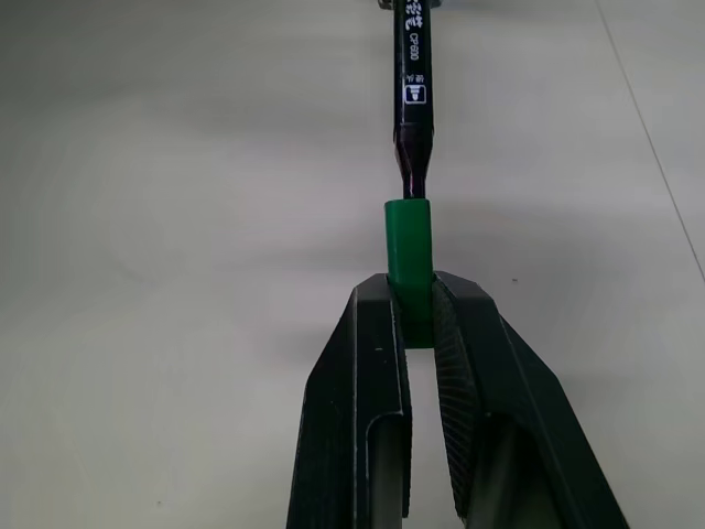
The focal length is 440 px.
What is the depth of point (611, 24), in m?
0.304
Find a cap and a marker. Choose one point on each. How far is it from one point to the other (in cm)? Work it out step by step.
Cap: at (408, 259), depth ≈ 9.5 cm
Marker: at (415, 99), depth ≈ 11.2 cm
Offset in the image plane ≈ 4.2 cm
Depth offset = 11.2 − 9.5 = 1.7 cm
Distance = √(offset in the image plane² + depth offset²) = √(4.2² + 1.7²) = 4.5 cm
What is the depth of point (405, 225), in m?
0.096
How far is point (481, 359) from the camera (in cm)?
6.5
